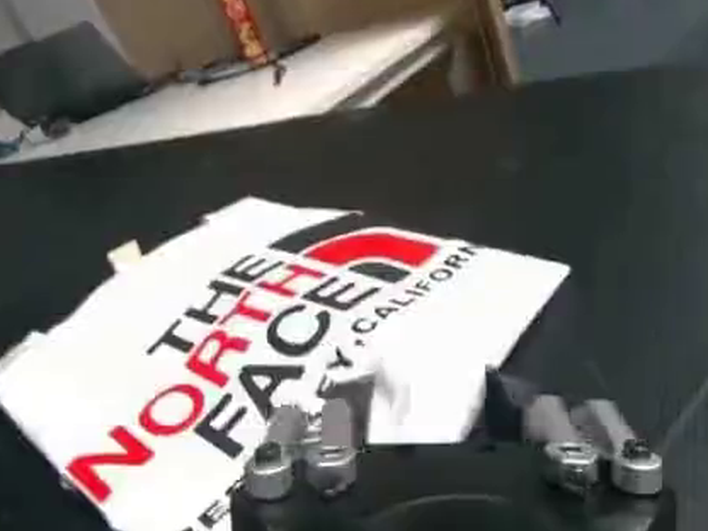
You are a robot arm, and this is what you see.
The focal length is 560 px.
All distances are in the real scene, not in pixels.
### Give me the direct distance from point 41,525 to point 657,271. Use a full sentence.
As the crow flies, point 41,525 to point 657,271 is 30.6 cm.

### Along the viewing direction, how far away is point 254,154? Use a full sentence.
The distance between the camera and point 254,154 comes out to 66.2 cm.

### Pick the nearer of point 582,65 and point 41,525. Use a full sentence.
Weighing point 582,65 against point 41,525 for camera distance, the nearer is point 41,525.

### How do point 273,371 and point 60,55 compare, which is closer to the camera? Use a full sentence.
In the comparison between point 273,371 and point 60,55, the closer to the camera is point 273,371.

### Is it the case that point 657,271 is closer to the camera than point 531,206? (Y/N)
Y.

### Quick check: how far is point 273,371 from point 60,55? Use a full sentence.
The straight-line distance between point 273,371 and point 60,55 is 146.7 cm.

